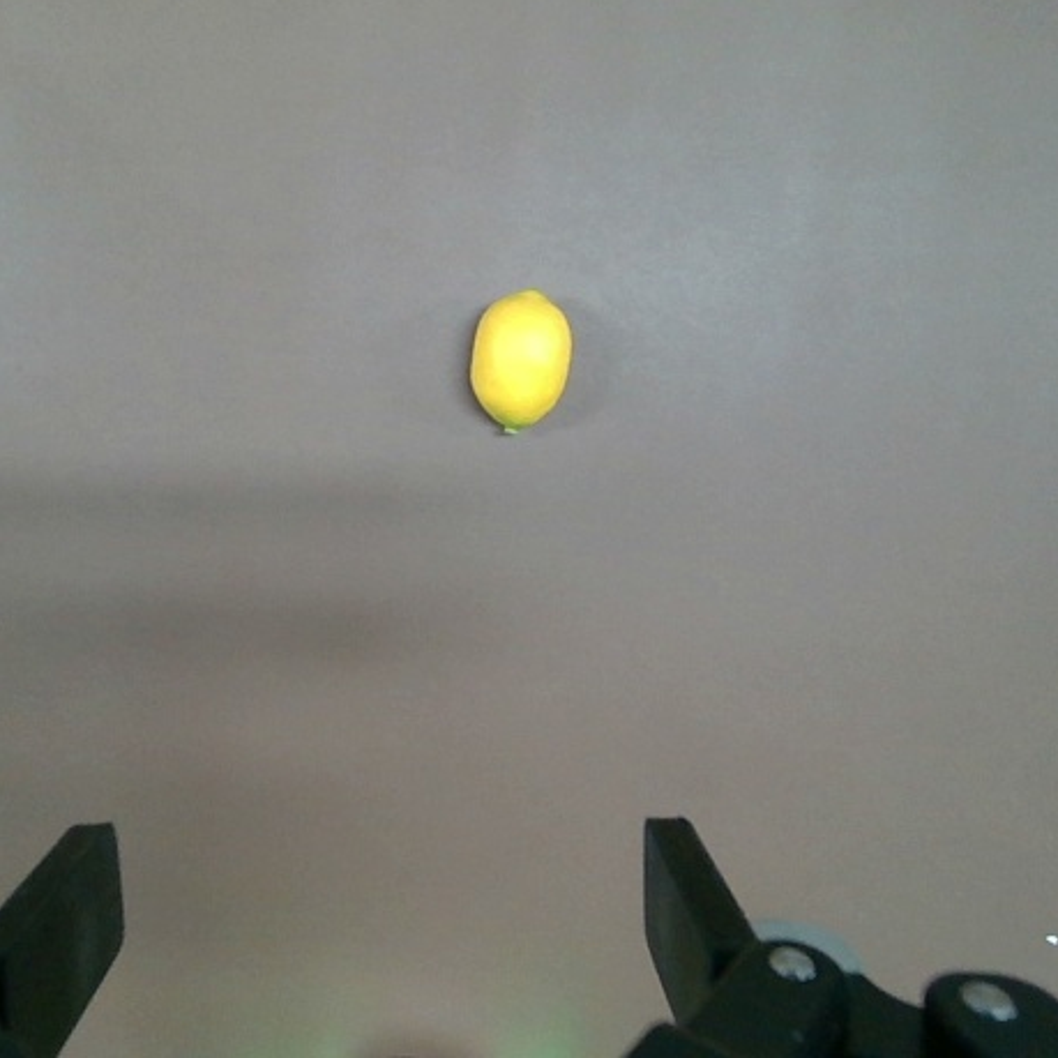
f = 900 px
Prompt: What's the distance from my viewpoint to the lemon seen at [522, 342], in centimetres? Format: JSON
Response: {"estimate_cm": 55.1}

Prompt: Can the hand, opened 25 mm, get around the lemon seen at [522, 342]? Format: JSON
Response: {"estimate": false}

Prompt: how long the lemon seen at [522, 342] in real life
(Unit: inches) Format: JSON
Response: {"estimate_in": 3.4}

